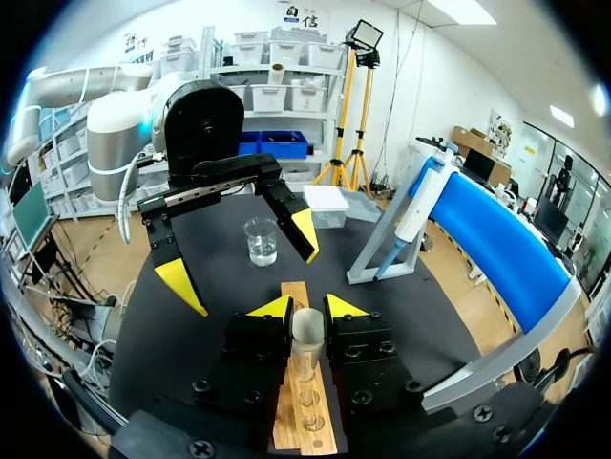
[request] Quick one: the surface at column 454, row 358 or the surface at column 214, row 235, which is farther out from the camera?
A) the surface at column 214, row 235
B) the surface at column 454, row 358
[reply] A
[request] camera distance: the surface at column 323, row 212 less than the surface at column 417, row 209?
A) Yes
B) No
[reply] B
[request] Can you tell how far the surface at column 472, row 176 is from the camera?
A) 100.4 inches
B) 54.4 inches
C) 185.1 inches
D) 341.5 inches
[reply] B
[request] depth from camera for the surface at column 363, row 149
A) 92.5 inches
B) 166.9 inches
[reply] A
